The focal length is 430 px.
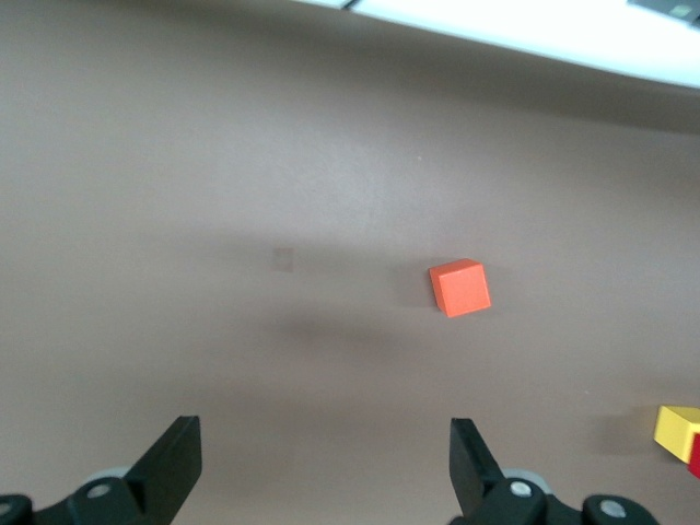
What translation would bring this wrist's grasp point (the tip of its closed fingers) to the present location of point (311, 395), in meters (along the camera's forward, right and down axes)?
(0.352, -0.041, 0.094)

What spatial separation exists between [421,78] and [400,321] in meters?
0.278

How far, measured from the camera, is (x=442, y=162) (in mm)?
483

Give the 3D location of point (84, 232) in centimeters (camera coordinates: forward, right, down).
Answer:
(48.0, -30.7, -4.0)

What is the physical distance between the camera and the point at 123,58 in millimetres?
456

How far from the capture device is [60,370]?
0.501m

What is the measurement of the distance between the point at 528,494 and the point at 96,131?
53.0 cm

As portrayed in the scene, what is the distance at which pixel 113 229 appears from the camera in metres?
0.480

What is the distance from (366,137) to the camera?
477 mm

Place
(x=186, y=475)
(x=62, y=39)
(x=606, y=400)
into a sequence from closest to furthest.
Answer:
(x=186, y=475), (x=62, y=39), (x=606, y=400)

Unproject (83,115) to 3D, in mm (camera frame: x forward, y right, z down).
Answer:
(463, -297, -167)

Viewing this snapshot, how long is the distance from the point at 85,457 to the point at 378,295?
41.2 centimetres

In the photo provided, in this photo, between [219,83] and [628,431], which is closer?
[219,83]

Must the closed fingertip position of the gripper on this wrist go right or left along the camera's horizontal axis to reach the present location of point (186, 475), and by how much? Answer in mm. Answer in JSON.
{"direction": "left", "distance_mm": 44}

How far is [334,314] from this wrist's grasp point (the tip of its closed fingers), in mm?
339

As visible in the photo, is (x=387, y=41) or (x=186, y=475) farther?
(x=387, y=41)

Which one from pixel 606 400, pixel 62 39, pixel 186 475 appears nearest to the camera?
pixel 186 475

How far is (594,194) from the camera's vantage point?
494 millimetres

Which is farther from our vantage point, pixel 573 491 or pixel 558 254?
pixel 573 491

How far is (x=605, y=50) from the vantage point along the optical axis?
467mm

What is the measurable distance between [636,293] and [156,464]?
561 millimetres

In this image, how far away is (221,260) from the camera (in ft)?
1.606

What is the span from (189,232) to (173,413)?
22.3 cm

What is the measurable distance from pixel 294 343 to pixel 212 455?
177 mm

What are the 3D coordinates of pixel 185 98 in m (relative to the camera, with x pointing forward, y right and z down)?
(0.464, -0.185, -0.185)

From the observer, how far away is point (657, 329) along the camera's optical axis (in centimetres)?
51.8

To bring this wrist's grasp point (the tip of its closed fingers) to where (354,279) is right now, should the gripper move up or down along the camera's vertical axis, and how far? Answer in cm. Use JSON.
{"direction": "up", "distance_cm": 4.8}
